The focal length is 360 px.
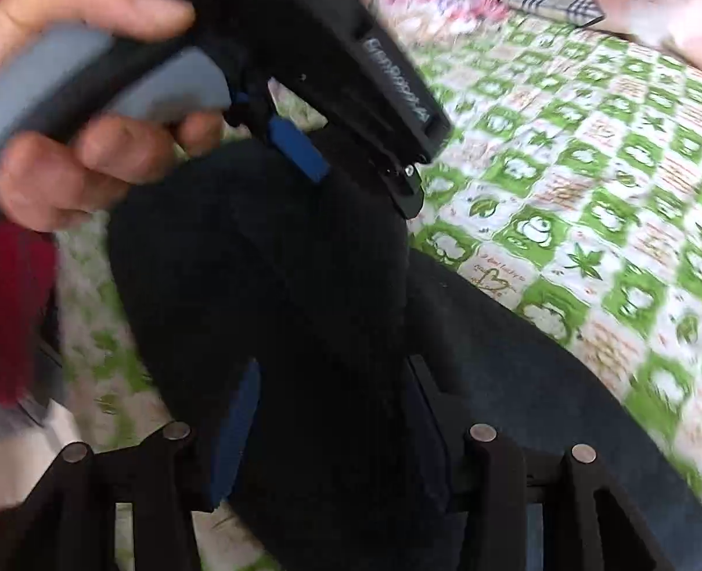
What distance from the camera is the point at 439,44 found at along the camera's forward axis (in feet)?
1.26

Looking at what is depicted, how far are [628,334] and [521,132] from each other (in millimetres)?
190

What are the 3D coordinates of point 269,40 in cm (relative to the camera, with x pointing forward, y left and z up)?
(9.4, 2.5, 7.9)

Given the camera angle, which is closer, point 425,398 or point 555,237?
point 425,398

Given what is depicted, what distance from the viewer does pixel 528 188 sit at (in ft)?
0.77

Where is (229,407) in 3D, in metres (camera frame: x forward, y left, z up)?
(0.088, 0.032, -0.033)

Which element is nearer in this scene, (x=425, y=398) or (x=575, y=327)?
(x=425, y=398)

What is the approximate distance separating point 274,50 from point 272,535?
0.20m

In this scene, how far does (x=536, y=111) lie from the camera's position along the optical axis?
0.27 meters

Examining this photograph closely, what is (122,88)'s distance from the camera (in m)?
0.08

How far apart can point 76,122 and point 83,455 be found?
8.8cm

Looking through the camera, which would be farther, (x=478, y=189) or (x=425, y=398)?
(x=478, y=189)

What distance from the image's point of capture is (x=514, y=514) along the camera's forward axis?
0.05 m

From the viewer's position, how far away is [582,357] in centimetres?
15.9

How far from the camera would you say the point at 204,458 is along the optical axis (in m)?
0.07

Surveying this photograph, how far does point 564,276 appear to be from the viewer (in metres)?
0.19

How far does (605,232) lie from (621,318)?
2.54 inches
